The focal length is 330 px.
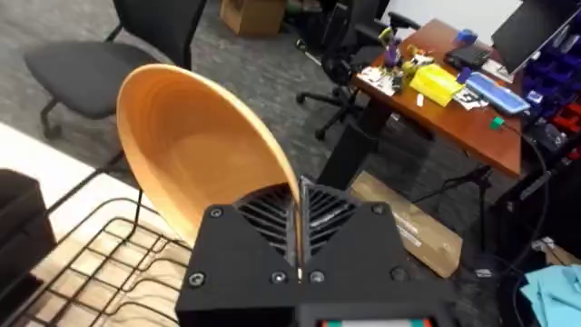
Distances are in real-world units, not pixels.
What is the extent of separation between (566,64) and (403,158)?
4.371ft

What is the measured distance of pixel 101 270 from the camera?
15.55 inches

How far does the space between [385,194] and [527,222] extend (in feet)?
2.926

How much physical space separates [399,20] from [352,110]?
0.718 metres

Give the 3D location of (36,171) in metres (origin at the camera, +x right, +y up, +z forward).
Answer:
(-0.363, -0.017, 0.467)

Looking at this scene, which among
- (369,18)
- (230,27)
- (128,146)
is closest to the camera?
(128,146)

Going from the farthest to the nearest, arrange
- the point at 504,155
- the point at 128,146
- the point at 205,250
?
1. the point at 504,155
2. the point at 128,146
3. the point at 205,250

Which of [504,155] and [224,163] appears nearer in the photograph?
[224,163]

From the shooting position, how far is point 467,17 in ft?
10.594

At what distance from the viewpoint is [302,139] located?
2.291 m

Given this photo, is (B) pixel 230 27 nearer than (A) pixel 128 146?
No

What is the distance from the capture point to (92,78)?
4.334ft

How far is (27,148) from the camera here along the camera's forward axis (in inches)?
19.21

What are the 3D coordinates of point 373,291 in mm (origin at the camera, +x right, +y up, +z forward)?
(26, -43, 109)

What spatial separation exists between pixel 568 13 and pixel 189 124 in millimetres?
1899

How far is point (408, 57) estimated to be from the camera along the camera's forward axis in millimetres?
1614

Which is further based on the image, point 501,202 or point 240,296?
point 501,202

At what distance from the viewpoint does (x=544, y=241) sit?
6.058ft

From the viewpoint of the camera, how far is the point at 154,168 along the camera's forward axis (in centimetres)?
22.7

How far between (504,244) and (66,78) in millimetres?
2392

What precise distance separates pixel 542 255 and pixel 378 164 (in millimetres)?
1058

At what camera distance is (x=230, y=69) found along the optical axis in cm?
262.7

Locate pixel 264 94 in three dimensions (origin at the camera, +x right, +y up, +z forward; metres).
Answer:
(-0.228, 0.496, 2.537)
